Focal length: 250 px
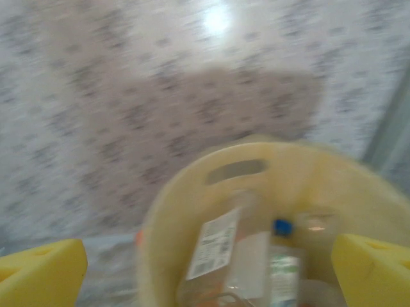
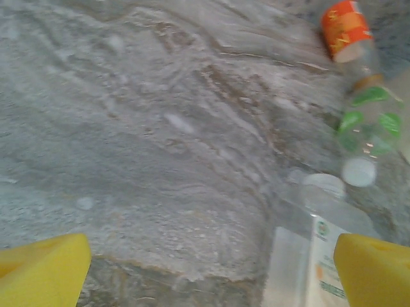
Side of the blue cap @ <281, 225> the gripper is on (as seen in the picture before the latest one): left
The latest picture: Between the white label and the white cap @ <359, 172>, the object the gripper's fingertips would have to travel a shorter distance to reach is the white label.
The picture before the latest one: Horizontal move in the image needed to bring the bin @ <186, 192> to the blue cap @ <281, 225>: right.
